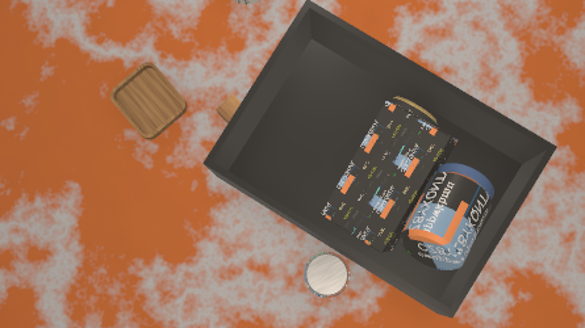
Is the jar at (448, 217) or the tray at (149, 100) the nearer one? the jar
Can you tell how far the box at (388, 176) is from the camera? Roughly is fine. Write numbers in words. one hundred twenty-eight centimetres
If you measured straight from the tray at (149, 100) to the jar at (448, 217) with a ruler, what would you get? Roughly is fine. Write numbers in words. fifty-one centimetres
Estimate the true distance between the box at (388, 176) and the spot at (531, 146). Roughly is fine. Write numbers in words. twenty centimetres
